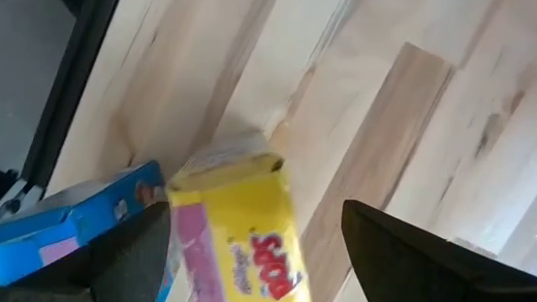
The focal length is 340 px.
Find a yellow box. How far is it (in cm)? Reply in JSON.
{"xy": [243, 249], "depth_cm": 11.4}
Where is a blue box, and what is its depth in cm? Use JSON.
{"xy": [68, 228], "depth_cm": 11.8}
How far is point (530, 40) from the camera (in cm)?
21.6
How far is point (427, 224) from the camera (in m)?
0.24
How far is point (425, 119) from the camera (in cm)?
22.5
